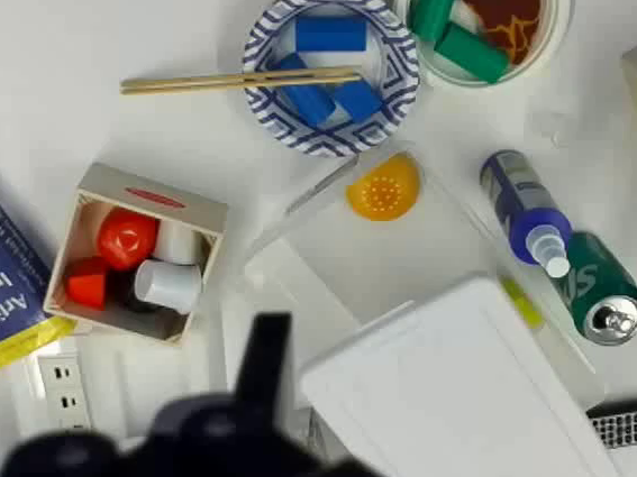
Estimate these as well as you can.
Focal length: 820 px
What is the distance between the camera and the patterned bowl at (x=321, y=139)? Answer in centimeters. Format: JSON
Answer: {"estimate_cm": 74.4}
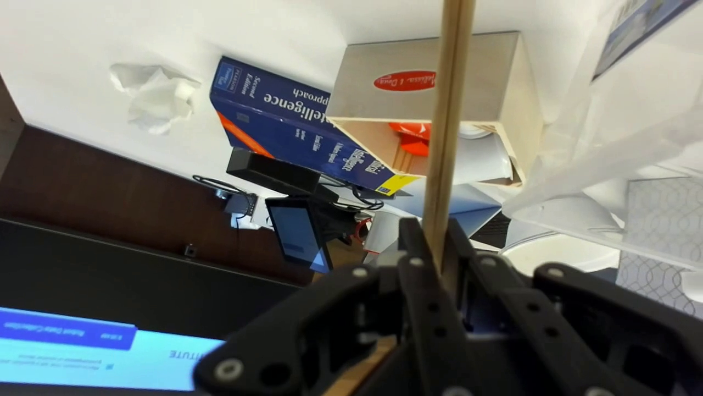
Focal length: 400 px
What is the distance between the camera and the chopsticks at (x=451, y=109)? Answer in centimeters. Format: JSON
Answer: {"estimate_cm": 13.7}
